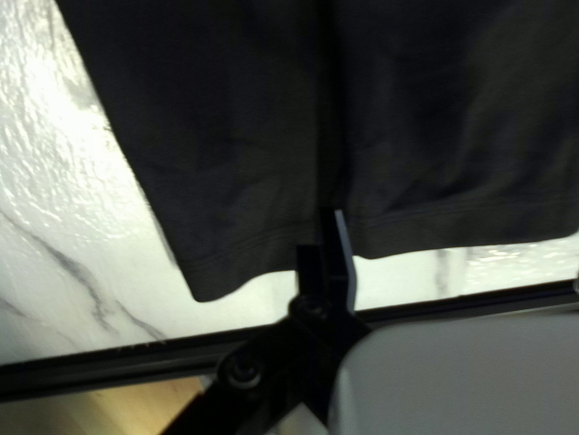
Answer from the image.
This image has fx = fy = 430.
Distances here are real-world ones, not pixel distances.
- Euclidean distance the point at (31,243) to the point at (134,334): 8.1 cm.
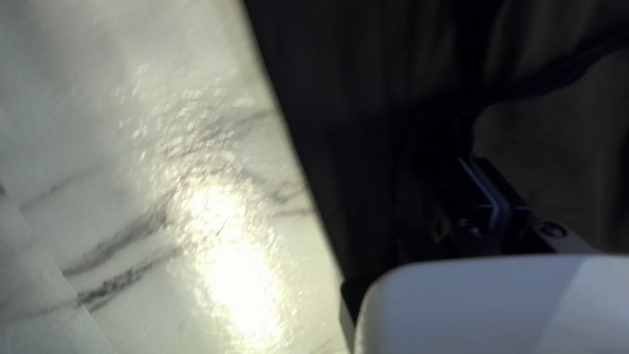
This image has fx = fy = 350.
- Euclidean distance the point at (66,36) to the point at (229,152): 8.9 cm.
